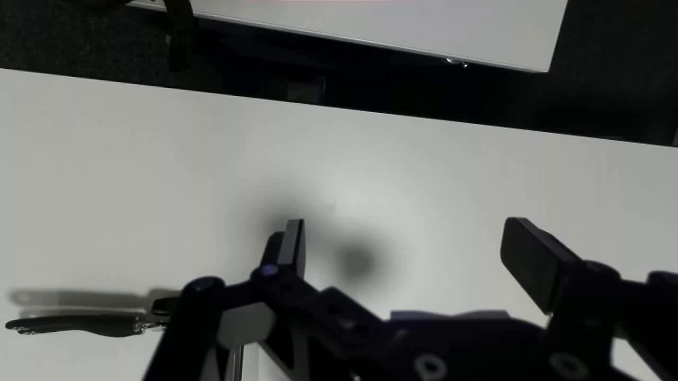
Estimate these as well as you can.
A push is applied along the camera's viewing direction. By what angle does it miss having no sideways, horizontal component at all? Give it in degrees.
19

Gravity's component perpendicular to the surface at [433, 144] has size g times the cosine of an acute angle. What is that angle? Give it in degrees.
0

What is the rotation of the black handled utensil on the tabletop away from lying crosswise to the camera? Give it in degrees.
8

